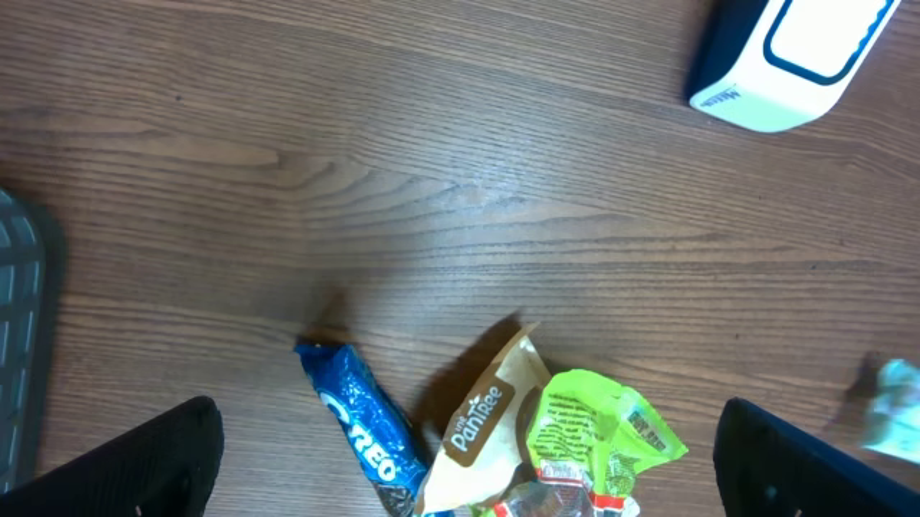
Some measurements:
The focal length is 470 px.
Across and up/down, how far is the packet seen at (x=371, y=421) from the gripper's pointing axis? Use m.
Left 0.063 meters, then down 0.173 meters.
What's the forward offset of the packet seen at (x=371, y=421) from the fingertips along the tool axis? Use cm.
17.3 centimeters.
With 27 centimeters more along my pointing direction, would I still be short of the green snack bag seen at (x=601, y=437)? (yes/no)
No.
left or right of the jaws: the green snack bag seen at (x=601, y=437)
Right.
